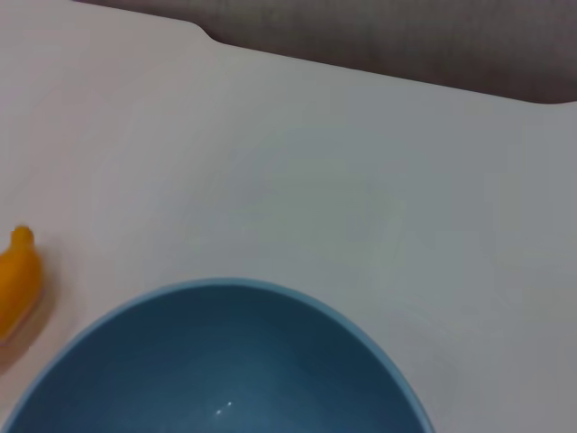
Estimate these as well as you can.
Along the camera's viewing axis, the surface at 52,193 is 43.6 centimetres out.
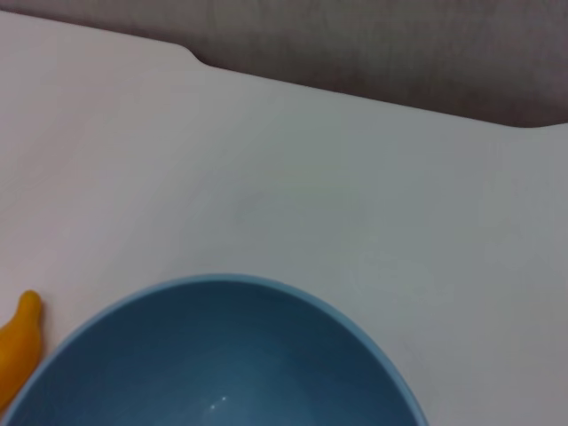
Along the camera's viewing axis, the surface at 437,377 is 31.0 centimetres out.
